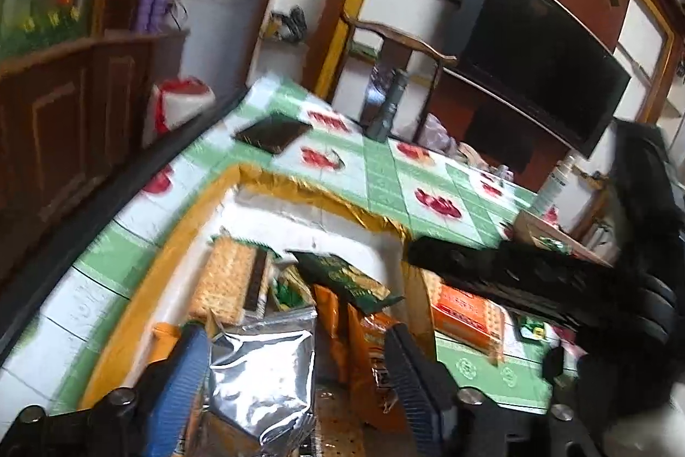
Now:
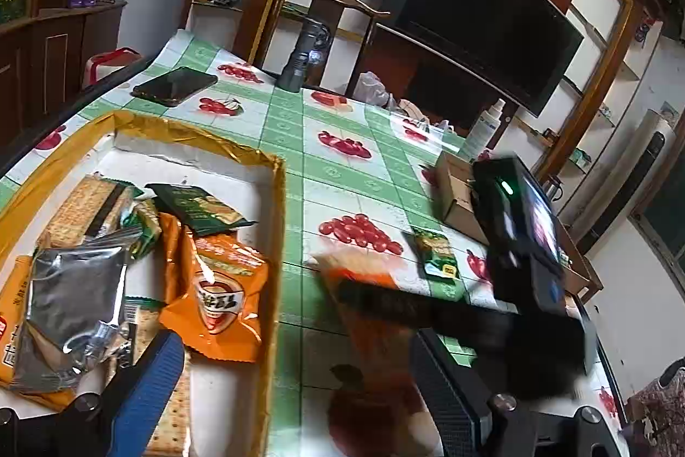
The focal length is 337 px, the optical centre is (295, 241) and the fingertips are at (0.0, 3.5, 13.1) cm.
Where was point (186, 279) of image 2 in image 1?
[361, 359]
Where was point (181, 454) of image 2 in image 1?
out of view
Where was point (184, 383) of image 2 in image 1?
out of view
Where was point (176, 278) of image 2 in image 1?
[345, 356]
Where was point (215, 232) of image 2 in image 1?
[377, 310]
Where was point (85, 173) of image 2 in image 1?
[214, 230]
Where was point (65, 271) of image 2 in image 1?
[250, 357]
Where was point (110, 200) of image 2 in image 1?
[257, 268]
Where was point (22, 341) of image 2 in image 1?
[199, 432]
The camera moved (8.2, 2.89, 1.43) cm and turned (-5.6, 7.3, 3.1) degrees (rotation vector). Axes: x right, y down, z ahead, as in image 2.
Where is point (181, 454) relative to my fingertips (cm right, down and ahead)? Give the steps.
In image 1: out of view, so can't triangulate
Depth ≈ 13.4 cm
Right of the camera ≈ -5.5 cm
Down from the camera ≈ 10.4 cm
Offset = (right, down, depth) - fingertips = (-5.5, 10.4, 13.4) - (0.0, 3.5, 13.1) = (-5.5, 6.9, 0.3) cm
Between the fingers? no
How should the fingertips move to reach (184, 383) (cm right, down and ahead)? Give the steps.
In image 1: out of view, so can't triangulate
Depth ≈ 16.2 cm
Right of the camera ≈ -5.9 cm
Down from the camera ≈ 7.5 cm
Offset = (right, down, depth) - fingertips = (-5.9, 7.5, 16.2) - (0.0, 3.5, 13.1) = (-5.9, 4.0, 3.1) cm
Between the fingers? no
